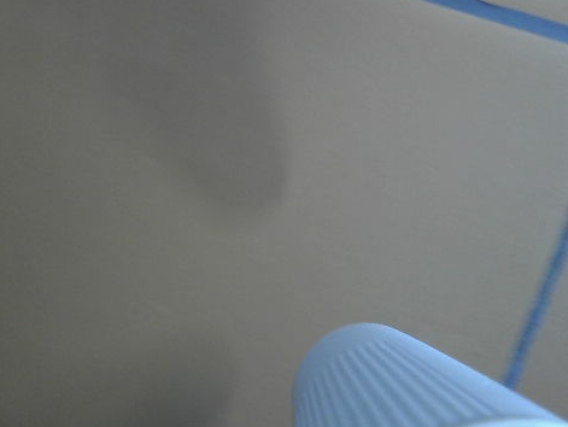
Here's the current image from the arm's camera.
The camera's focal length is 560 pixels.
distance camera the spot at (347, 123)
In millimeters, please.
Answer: 335 millimeters
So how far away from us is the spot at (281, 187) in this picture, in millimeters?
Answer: 340 millimeters
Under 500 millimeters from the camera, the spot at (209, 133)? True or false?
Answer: true
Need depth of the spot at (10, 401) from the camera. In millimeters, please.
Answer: 352 millimeters
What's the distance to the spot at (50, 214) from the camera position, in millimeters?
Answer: 334 millimeters
